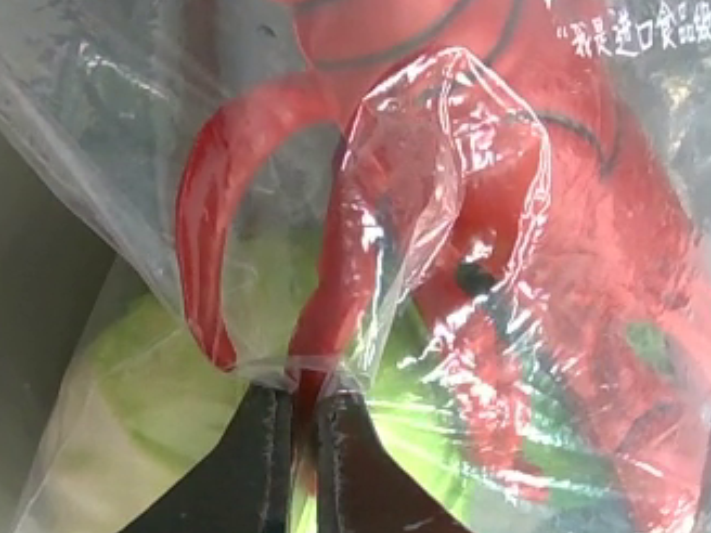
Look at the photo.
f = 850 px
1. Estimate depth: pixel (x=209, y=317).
Around 5.2 in.
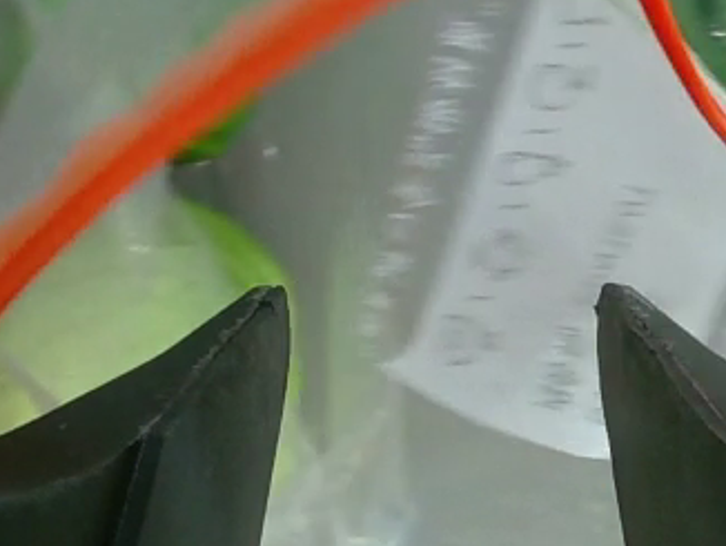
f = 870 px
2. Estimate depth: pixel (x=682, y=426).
Around 3.7 in.
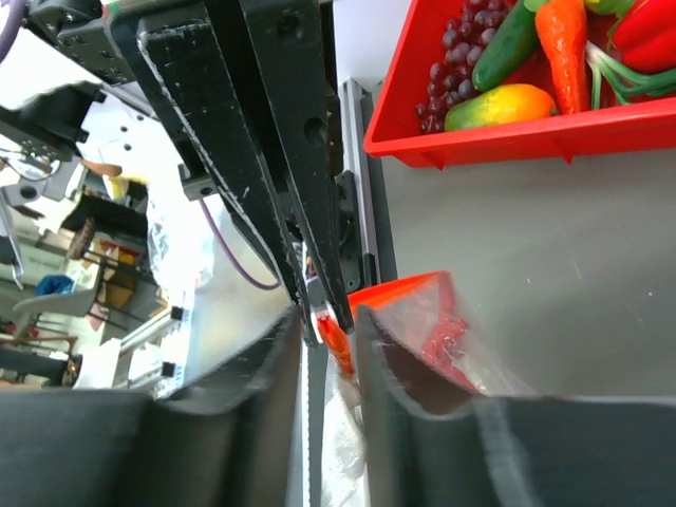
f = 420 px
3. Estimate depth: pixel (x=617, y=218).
Around 13.5 in.
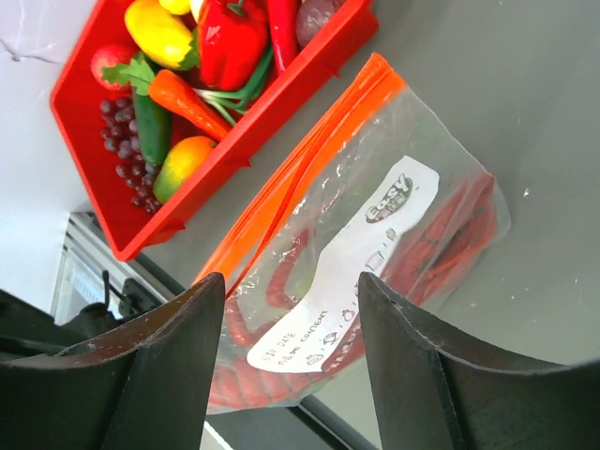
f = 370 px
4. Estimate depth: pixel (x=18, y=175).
Around 23.7 in.
